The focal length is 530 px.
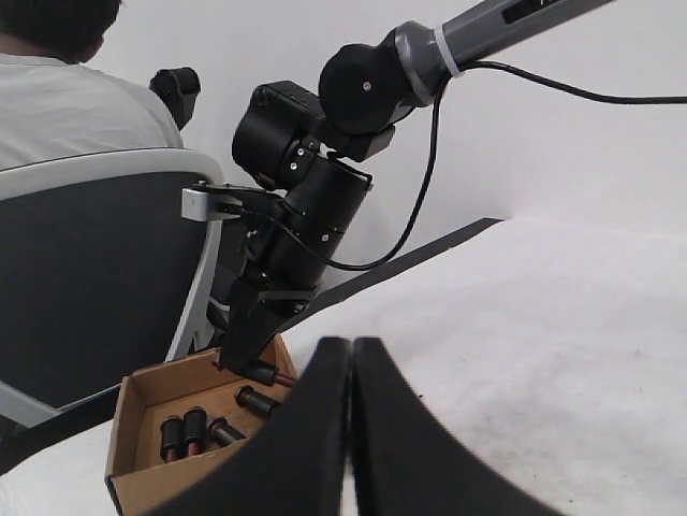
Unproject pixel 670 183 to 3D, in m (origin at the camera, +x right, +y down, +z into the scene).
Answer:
(0.443, -0.071, 0.727)

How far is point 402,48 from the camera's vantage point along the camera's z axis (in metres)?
0.359

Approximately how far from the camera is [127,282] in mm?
783

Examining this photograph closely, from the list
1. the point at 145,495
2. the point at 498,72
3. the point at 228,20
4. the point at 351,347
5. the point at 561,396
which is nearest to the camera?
the point at 351,347

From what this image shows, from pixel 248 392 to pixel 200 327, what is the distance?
43.2 cm

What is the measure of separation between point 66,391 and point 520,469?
25.98 inches

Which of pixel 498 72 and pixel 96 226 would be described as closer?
pixel 96 226

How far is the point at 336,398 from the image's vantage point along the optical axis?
0.089 metres

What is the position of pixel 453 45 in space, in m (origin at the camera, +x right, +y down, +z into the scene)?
(0.073, -0.127, 0.358)

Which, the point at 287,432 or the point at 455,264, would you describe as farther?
the point at 455,264

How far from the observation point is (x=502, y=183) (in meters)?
0.927

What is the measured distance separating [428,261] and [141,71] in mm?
1422

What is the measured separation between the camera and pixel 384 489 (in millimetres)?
64

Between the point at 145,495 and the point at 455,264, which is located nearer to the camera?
the point at 145,495

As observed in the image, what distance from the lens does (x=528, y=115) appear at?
85.0cm

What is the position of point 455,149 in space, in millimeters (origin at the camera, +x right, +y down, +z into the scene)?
(205, -157, 977)

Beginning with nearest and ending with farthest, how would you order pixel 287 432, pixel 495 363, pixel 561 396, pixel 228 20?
1. pixel 287 432
2. pixel 561 396
3. pixel 495 363
4. pixel 228 20

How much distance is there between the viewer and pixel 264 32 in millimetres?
1277

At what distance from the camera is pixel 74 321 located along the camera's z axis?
748 millimetres

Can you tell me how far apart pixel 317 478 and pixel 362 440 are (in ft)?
0.078

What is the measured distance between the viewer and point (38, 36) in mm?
716

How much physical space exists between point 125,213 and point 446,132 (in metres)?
0.570

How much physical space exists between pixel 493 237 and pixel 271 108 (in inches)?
21.77
